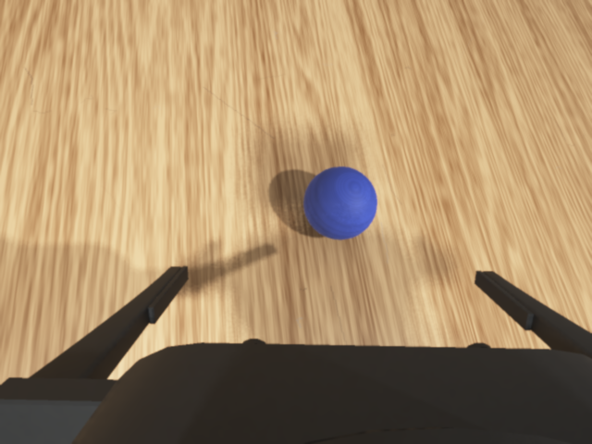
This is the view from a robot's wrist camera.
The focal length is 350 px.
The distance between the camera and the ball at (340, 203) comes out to 0.17 meters.
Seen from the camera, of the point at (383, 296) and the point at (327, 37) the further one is the point at (327, 37).
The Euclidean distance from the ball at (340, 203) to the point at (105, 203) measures 0.12 meters.
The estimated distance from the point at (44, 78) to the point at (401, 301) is 0.23 meters.
